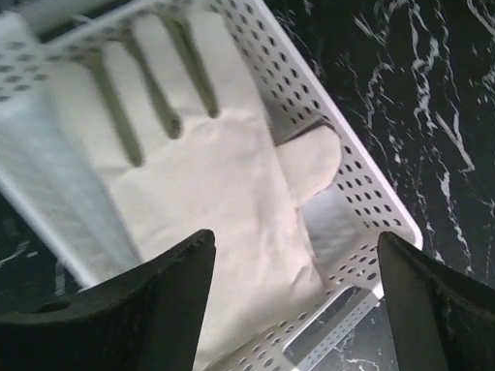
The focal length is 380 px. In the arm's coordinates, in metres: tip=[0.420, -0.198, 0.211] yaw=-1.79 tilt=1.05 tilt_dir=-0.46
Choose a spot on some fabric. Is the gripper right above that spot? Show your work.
Fabric: at (201, 168)
Spot straight below the gripper: (221, 240)
Offset right in the image: about -0.017 m
Offset up in the image: about 0.055 m
Image right, in the arm's axes = (cos(yaw), sin(yaw)) = (cos(-1.79), sin(-1.79)) = (-0.217, -0.976)
Image up, in the arm's axes = (-sin(yaw), cos(yaw)) = (0.976, -0.217)
Move = offset right * image right + offset up * image up = -0.017 * (-0.217, -0.976) + 0.055 * (0.976, -0.217) = (0.057, 0.005) m
Target = tip + move = (0.420, -0.198) + (0.057, 0.005) = (0.477, -0.193) m
Distance to move = sqrt(0.057^2 + 0.005^2) = 0.057 m
Lined up (within 0.02 m)? 0.057 >= 0.02, so no
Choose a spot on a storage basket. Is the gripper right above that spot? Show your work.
Storage basket: at (49, 185)
Spot straight below the gripper: (221, 240)
Offset right in the image: about -0.124 m
Offset up in the image: about 0.040 m
Image right, in the arm's axes = (cos(yaw), sin(yaw)) = (cos(-1.79), sin(-1.79)) = (-0.217, -0.976)
Image up, in the arm's axes = (-sin(yaw), cos(yaw)) = (0.976, -0.217)
Move = offset right * image right + offset up * image up = -0.124 * (-0.217, -0.976) + 0.040 * (0.976, -0.217) = (0.066, 0.112) m
Target = tip + move = (0.420, -0.198) + (0.066, 0.112) = (0.486, -0.086) m
Distance to move = sqrt(0.066^2 + 0.112^2) = 0.130 m
Lined up (within 0.02 m)? 0.130 >= 0.02, so no
